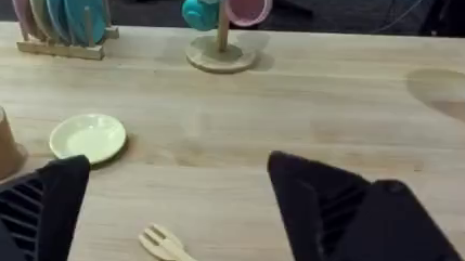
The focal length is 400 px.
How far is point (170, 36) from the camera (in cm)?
62.0
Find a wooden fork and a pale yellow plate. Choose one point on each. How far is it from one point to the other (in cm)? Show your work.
Wooden fork: pixel (160, 242), depth ≈ 32.6 cm
Pale yellow plate: pixel (88, 135), depth ≈ 42.8 cm
Offset in the image plane ≈ 11.9 cm
Depth offset = 42.8 − 32.6 = 10.2 cm
Total distance = √(offset in the image plane² + depth offset²) = √(11.9² + 10.2²) = 15.7 cm
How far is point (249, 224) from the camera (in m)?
0.35
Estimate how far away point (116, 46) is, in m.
0.59
